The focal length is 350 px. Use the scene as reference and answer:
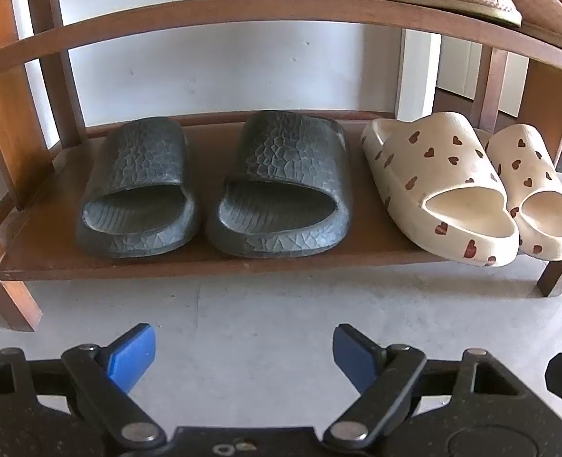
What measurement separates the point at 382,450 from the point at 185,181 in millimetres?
269

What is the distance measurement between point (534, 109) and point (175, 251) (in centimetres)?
46.9

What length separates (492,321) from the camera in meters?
0.37

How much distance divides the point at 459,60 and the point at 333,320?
1077 millimetres

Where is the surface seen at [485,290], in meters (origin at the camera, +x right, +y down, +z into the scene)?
(0.278, 0.079, 0.415)

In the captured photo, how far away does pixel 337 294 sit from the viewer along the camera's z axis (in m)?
0.41

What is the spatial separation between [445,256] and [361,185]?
12.1cm

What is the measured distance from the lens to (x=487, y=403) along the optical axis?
6.7cm

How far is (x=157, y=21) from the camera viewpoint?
0.602ft

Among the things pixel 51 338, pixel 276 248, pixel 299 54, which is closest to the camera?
pixel 276 248

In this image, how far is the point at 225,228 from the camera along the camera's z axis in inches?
10.26

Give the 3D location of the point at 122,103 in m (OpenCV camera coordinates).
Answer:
(-0.272, -0.222, 0.548)

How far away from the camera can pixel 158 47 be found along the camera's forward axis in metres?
0.50

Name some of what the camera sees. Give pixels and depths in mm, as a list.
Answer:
- bottom shelf [33,225]: 348 mm
- grey floor [252,311]: 392 mm
- wooden shoe rack [204,16]: 186 mm

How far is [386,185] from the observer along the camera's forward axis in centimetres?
32.4

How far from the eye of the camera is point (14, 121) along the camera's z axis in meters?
0.34

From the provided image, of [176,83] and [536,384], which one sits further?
[176,83]

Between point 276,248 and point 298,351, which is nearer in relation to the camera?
point 276,248
